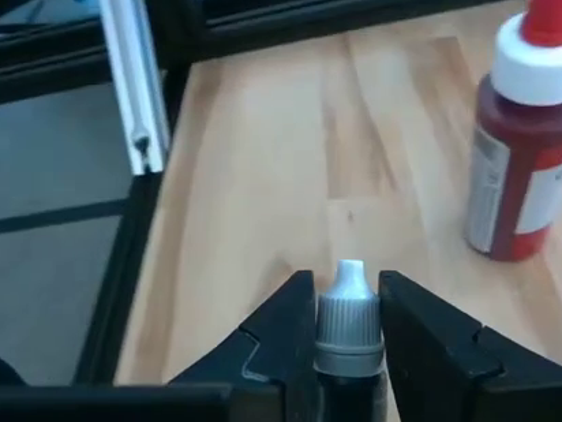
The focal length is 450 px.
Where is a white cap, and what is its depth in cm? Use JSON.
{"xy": [349, 348], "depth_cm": 9.7}
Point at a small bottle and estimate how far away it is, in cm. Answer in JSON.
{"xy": [538, 92], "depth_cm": 12.2}
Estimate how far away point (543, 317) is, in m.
0.170
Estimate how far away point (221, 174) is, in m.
0.255
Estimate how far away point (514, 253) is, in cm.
18.1
